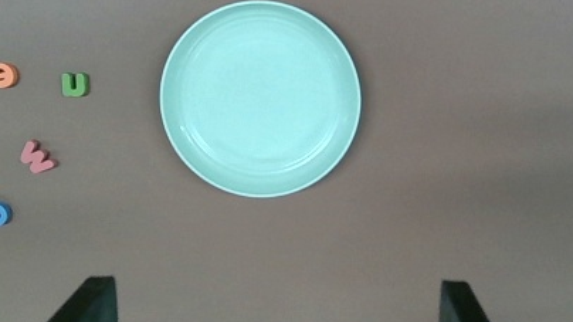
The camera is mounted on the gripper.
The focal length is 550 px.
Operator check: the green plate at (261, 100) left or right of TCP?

left

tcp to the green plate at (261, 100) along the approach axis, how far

~40.6 cm

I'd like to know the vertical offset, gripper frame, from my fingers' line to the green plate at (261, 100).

up: 0.6 cm

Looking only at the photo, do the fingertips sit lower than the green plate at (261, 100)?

yes

